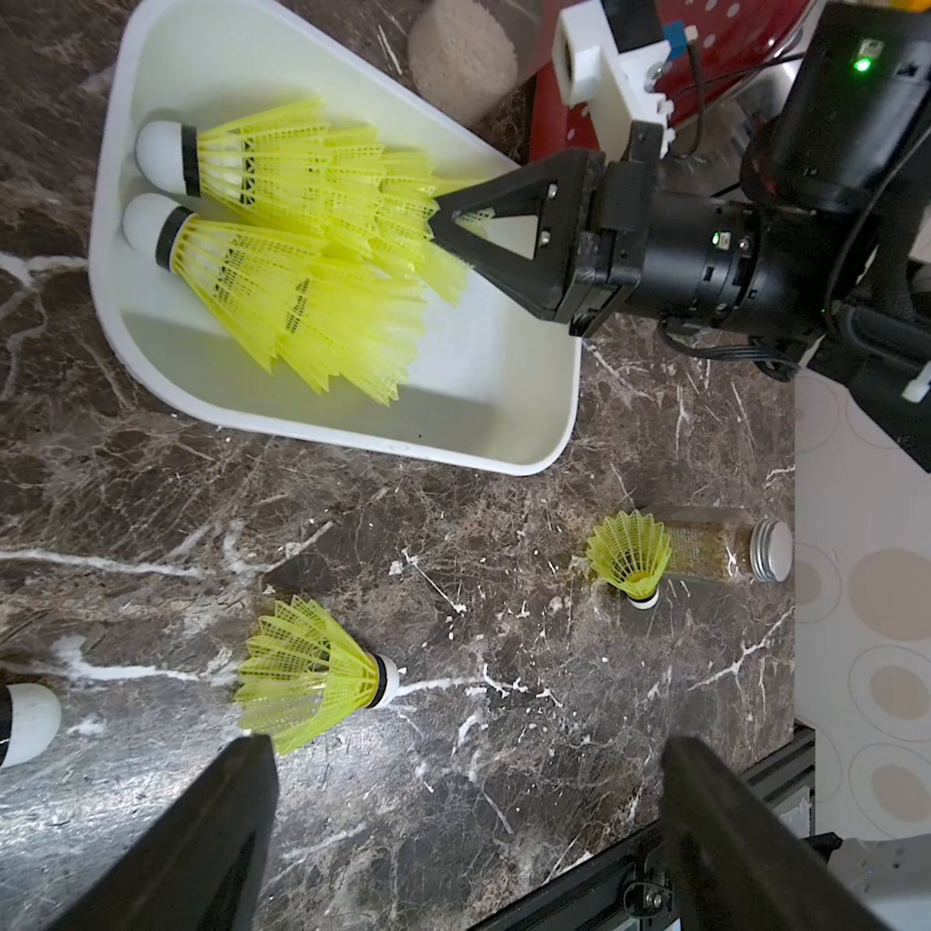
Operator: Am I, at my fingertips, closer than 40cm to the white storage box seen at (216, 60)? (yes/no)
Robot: Yes.
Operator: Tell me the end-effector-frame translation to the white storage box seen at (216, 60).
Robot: Left: 10.3cm; up: 13.1cm; forward: 20.3cm.
